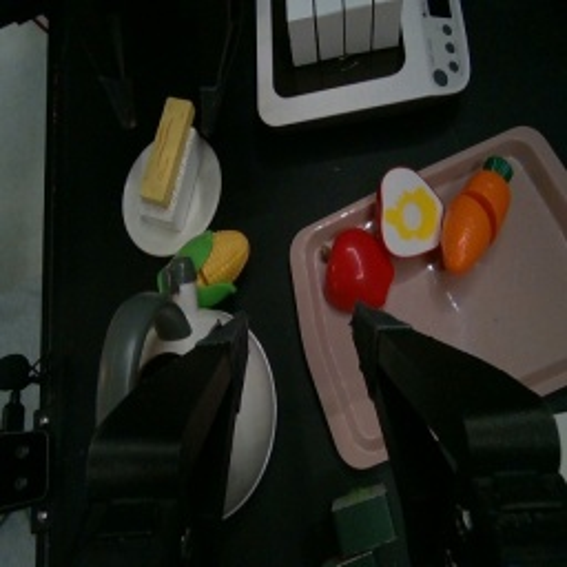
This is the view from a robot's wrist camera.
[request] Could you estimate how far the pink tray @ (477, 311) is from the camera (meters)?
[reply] 0.267 meters from the camera.
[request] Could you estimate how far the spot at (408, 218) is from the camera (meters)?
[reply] 0.264 meters from the camera.
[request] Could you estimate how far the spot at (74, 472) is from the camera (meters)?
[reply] 0.292 meters from the camera.
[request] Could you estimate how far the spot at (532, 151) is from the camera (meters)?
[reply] 0.279 meters from the camera.
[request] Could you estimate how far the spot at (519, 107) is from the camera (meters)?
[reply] 0.301 meters from the camera.
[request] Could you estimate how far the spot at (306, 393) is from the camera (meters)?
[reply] 0.273 meters from the camera.
